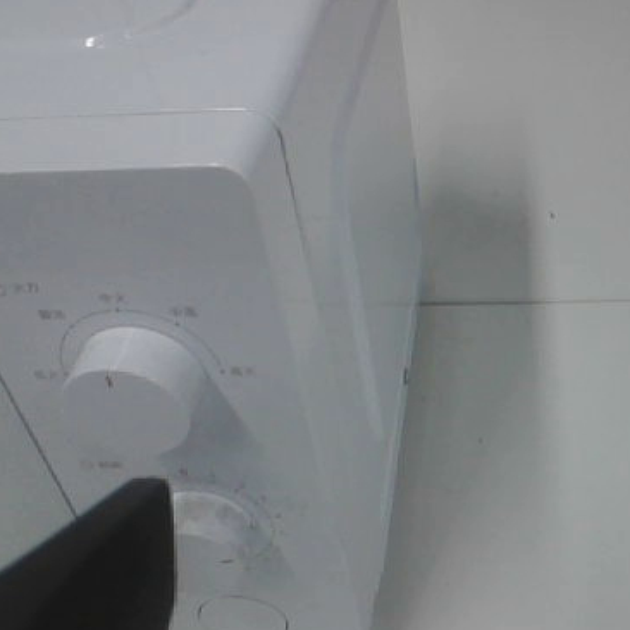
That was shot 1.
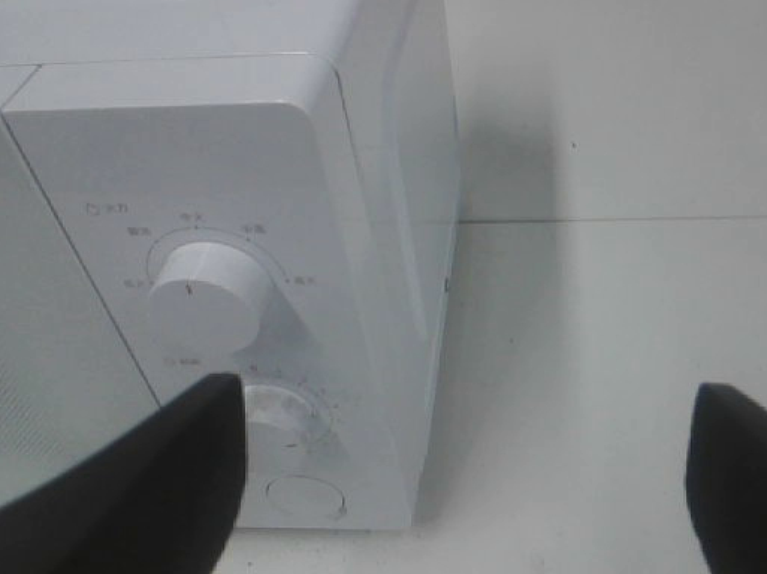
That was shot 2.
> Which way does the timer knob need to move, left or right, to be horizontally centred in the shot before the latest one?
right
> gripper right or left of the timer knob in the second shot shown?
right
